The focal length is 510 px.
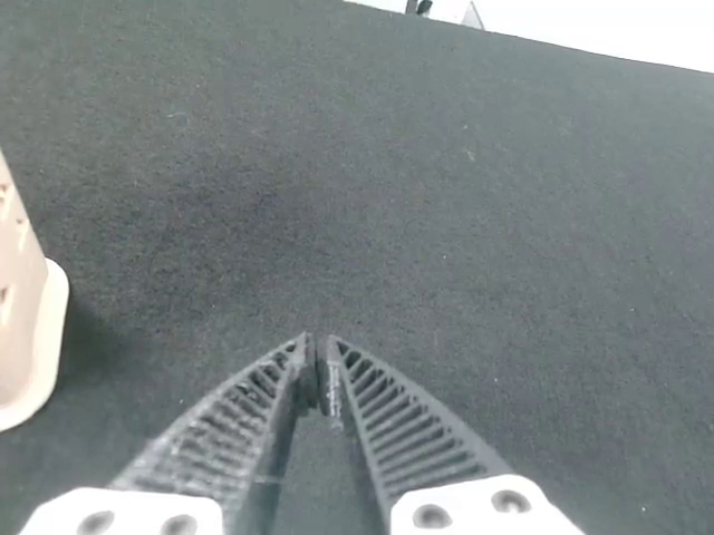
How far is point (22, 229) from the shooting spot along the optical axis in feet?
0.53

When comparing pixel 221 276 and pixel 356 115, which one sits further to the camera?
pixel 356 115

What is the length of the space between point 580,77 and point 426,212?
177 millimetres

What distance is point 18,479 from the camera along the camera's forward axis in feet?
0.52

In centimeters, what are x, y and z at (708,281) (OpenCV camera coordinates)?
(18.0, 1.1, 25.4)

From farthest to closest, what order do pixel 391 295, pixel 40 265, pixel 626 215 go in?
pixel 626 215 → pixel 391 295 → pixel 40 265

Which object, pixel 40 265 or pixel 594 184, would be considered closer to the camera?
pixel 40 265

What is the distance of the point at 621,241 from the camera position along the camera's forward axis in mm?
260

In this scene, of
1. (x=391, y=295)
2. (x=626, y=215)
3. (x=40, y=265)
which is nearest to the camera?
(x=40, y=265)

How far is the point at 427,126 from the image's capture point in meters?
0.29

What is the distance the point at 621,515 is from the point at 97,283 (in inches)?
8.41

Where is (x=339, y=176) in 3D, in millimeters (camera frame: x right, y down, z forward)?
(-5, -42, 253)

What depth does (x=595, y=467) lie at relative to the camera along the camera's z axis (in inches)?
7.48

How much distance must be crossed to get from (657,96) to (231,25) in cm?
28.4

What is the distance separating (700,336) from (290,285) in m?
0.19

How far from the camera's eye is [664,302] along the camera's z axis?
0.24 metres

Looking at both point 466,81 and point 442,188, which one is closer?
point 442,188

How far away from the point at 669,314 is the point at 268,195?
19.6cm

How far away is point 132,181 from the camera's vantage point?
0.756 ft

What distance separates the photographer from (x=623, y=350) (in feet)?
0.73

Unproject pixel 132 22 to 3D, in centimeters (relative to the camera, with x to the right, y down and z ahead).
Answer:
(-12.6, -13.8, 29.5)

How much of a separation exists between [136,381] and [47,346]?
0.03 metres

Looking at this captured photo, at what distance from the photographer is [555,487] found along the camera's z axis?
0.601 ft
